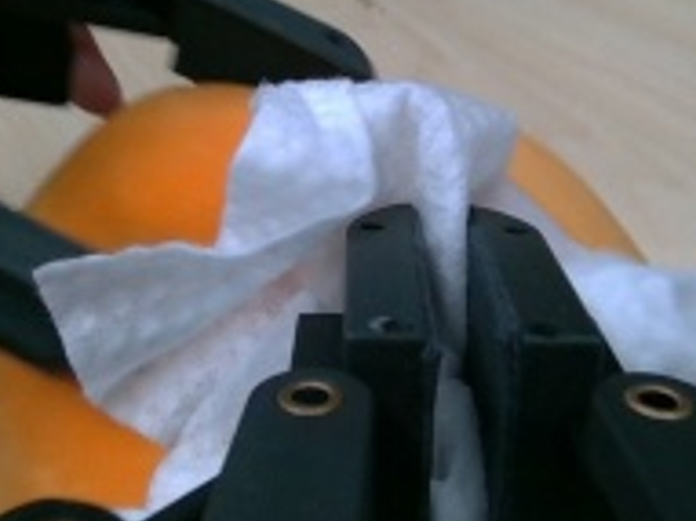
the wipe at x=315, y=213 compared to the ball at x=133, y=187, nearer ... the wipe
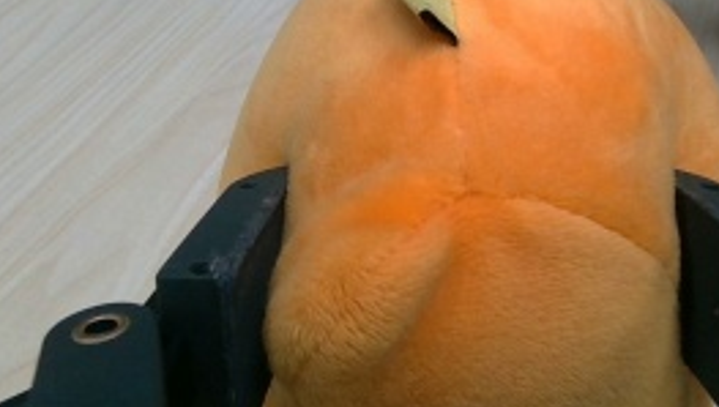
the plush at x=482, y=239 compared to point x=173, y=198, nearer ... the plush at x=482, y=239
